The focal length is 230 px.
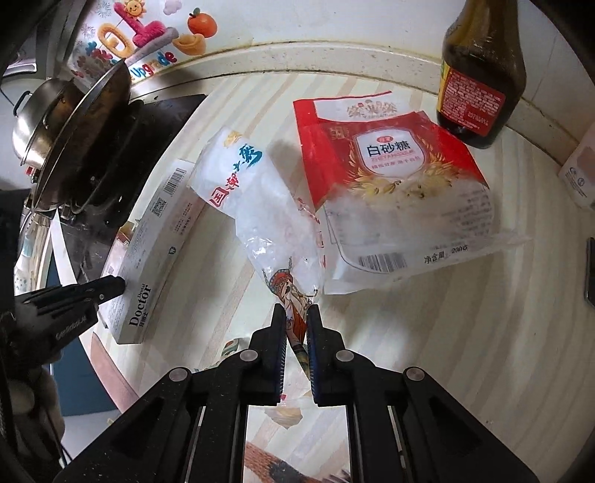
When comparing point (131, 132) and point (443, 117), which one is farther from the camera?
point (131, 132)

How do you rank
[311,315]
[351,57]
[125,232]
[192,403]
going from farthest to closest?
[125,232], [351,57], [311,315], [192,403]

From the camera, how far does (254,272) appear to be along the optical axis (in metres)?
0.179

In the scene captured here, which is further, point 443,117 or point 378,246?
point 443,117

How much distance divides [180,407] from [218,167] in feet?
0.411

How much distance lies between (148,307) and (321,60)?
0.356 meters

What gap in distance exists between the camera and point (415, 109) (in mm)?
170

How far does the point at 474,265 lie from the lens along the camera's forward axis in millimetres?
129

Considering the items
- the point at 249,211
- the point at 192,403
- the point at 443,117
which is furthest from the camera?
the point at 443,117

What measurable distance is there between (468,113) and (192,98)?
0.394 metres

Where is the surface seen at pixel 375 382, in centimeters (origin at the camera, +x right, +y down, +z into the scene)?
(2.5, 4.1, 6.1)

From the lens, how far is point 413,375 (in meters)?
0.062

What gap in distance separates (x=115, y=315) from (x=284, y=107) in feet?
0.949

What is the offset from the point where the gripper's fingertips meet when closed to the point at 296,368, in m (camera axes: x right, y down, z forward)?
(0.000, 0.036, 0.001)

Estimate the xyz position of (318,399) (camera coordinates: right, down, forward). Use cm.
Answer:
(0.8, 4.8, 6.3)

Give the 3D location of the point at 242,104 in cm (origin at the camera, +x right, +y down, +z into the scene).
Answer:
(-6.6, -18.8, 24.6)

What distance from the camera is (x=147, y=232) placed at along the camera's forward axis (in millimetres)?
190

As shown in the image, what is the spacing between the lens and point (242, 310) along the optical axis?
17.1 centimetres

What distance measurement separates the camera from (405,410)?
53mm

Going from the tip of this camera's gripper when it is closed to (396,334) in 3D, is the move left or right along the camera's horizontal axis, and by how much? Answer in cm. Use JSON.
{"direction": "right", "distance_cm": 6.6}

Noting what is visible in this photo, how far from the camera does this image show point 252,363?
72 mm

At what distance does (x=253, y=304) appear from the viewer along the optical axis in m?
0.171

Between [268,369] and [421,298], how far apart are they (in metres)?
0.114

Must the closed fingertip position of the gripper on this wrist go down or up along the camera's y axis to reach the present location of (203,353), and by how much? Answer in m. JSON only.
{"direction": "down", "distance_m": 0.051}

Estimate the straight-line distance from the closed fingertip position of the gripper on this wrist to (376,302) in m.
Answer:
0.056

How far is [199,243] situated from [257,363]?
0.160 m

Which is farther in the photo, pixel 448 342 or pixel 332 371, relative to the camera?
pixel 448 342
